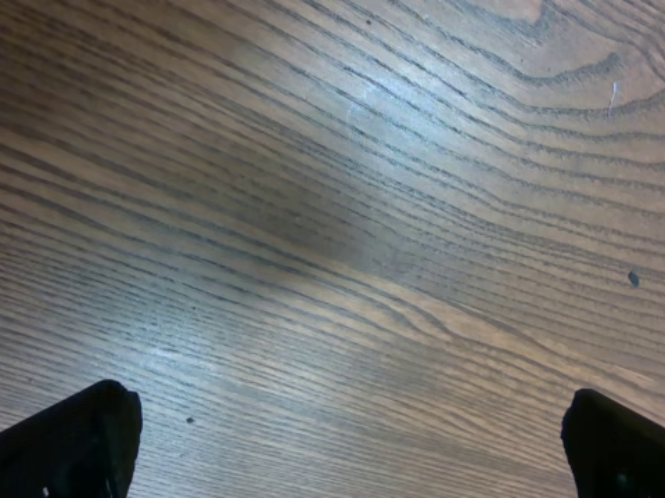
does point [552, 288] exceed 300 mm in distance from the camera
no
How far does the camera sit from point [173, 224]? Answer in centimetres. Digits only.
17.5
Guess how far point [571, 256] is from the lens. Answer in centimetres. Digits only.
20.3
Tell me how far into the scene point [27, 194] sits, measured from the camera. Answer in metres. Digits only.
0.164
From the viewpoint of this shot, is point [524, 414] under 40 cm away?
yes
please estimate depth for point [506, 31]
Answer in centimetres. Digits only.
16.5
